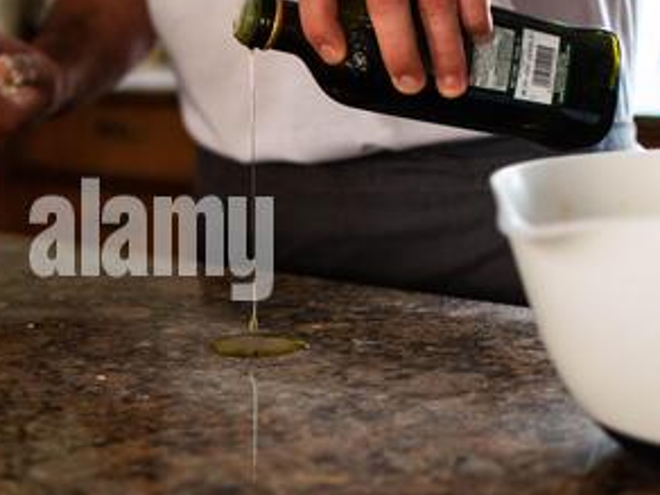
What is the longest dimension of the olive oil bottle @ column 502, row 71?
0.26 metres
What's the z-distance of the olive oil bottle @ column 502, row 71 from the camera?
1.34 metres
